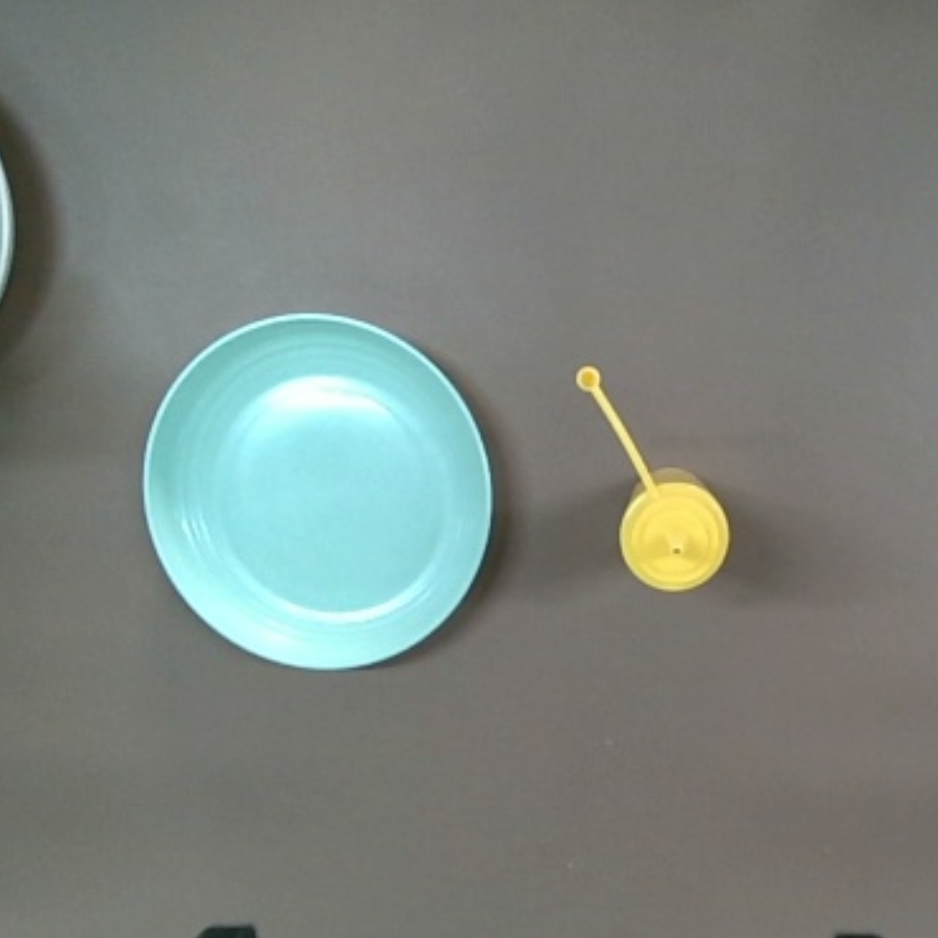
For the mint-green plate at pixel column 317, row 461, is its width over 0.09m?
Yes.
